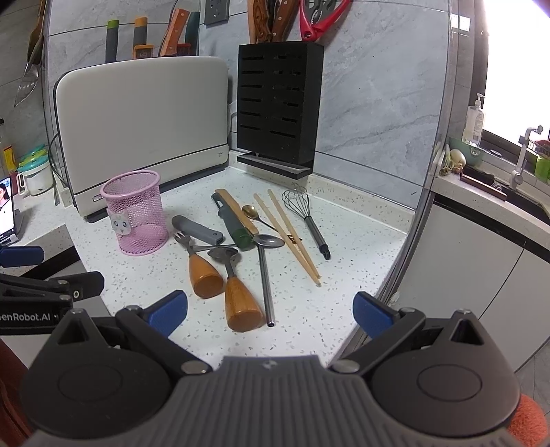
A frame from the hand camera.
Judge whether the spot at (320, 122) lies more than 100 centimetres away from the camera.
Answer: No.
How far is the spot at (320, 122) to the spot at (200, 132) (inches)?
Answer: 10.3 inches
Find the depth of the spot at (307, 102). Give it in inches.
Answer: Roughly 15.8 inches from the viewpoint.
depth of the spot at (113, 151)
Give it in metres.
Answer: 0.388 metres.
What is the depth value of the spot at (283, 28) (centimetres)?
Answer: Its depth is about 37.9 centimetres.
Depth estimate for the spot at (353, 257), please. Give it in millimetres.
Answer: 356 millimetres, roughly.
